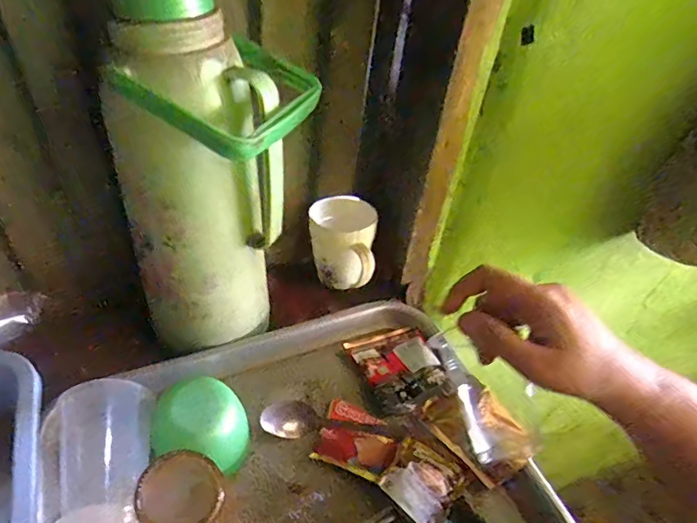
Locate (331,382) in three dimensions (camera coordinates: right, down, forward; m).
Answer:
(-0.022, 0.133, 0.519)

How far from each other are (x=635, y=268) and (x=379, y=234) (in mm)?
505

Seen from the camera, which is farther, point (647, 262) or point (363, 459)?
point (647, 262)

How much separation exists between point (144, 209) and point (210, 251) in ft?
0.224

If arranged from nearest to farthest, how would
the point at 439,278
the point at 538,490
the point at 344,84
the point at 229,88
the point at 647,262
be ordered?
the point at 229,88
the point at 538,490
the point at 344,84
the point at 439,278
the point at 647,262

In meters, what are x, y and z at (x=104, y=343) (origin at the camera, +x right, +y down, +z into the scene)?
(-0.284, 0.095, 0.519)

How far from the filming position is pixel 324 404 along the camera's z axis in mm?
500

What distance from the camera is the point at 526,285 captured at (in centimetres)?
33.2

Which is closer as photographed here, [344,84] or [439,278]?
[344,84]

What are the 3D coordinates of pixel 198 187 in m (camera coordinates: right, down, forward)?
(-0.128, -0.060, 0.399)

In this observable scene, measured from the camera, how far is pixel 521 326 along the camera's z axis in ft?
1.109

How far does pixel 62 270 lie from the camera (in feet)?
1.627

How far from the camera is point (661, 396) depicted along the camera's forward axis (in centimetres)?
32.2

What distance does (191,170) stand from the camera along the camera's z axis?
391 millimetres

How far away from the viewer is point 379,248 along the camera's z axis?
0.636 m

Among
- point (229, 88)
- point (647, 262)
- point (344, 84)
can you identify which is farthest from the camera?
point (647, 262)

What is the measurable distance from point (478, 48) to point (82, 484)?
510mm

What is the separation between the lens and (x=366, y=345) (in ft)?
1.780

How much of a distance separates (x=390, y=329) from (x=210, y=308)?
0.685ft

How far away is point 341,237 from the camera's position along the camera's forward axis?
1.910ft

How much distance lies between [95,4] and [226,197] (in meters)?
0.191

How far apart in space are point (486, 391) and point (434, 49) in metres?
0.326

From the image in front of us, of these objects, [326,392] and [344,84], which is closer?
[326,392]
